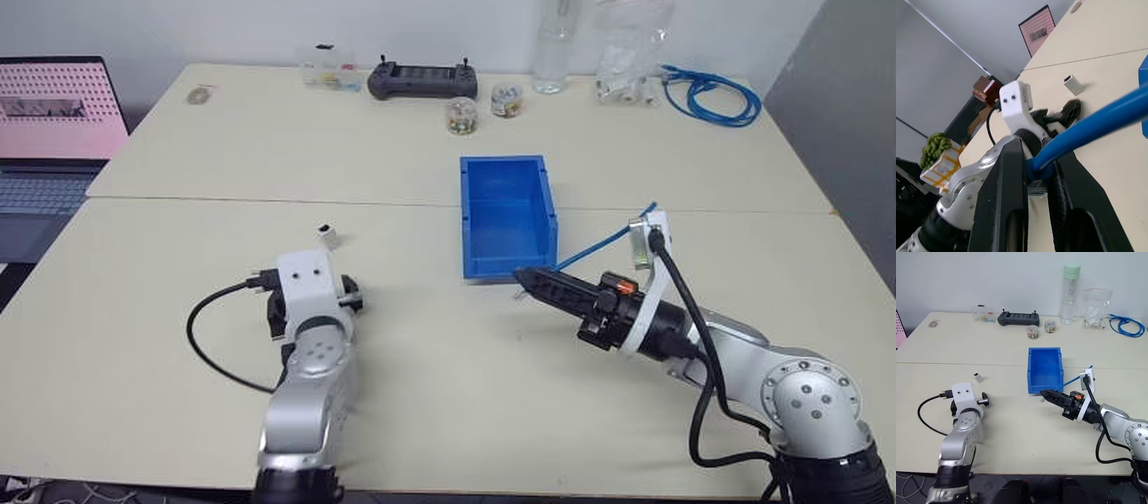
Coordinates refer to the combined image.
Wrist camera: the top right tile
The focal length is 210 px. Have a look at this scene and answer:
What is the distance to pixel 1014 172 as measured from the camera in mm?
68

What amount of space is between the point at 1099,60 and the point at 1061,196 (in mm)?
417

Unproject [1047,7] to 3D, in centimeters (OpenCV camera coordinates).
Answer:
(11.6, -53.5, 94.8)

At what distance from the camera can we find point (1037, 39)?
1.13 m

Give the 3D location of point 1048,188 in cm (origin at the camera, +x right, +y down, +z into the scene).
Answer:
(1.0, 2.3, 7.9)

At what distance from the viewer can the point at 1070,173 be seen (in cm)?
6.9

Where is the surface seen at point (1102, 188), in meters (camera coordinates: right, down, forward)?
(0.025, 0.019, 0.066)

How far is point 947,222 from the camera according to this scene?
0.767 feet

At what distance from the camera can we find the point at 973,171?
0.786 feet

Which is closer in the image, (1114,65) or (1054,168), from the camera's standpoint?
(1054,168)

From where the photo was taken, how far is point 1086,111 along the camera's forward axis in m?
0.36

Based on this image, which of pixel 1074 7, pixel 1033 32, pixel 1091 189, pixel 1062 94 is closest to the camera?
pixel 1091 189

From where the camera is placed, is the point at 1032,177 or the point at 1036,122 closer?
the point at 1032,177

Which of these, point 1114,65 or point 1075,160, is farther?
point 1114,65

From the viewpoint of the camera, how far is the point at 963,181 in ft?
0.76

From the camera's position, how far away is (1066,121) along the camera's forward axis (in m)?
0.33

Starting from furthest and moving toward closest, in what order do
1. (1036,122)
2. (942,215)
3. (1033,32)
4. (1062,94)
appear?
(1033,32), (1062,94), (1036,122), (942,215)

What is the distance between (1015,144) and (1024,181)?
21mm

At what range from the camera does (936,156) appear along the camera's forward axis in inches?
62.99

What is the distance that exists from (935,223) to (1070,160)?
0.738 feet

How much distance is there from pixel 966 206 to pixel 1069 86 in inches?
11.24
